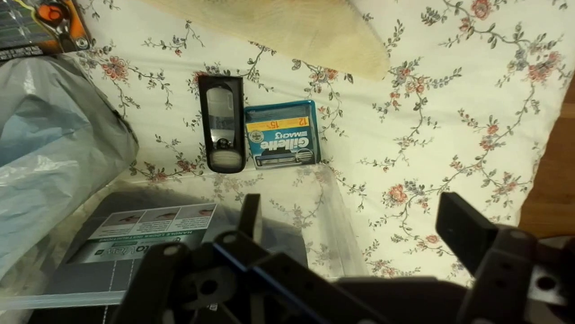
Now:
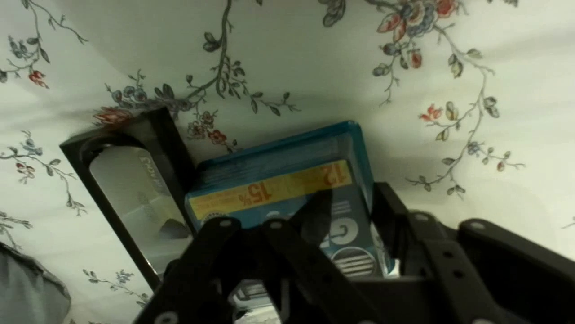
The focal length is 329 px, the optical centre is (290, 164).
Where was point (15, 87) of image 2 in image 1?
[167, 52]
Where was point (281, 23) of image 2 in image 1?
[277, 64]
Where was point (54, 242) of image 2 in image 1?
[148, 118]
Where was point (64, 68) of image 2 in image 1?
[190, 52]
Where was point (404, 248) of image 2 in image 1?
on the gripper
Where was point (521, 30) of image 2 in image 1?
[351, 91]
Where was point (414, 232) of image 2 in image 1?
on the gripper
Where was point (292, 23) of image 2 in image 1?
[281, 65]
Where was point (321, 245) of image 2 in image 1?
on the gripper
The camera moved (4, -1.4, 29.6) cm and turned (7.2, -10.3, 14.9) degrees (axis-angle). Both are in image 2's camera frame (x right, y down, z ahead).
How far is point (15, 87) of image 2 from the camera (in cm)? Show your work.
In image 1: (167, 52)
Lens distortion: small
With the camera's turn undone = (167, 52) rotated by (-7.2, 10.3, -14.9) degrees = (216, 126)
Disparity in x = 216 - 15 = 201 px
Pixels from centre = 216 - 290 = -74 px
Depth = (focal length * move right - pixels from centre * move ahead) / disparity = (329 * 4 - (-74) * 29.6) / 201 = (1316 - (-2190.4)) / 201 = 3506.4 / 201 = 17.4 cm
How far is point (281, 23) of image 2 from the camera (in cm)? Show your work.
In image 1: (277, 64)
Lens distortion: small
With the camera's turn undone = (277, 64) rotated by (-7.2, 10.3, -14.9) degrees = (316, 106)
Disparity in y = 106 - 23 = 83 px
Pixels from centre = 106 - 164 = -58 px
Depth = (focal length * move down - pixels from centre * move ahead) / disparity = (329 * (-1.4) - (-58) * 29.6) / 83 = (-460.6 - (-1716.8)) / 83 = 1256.2 / 83 = 15.1 cm
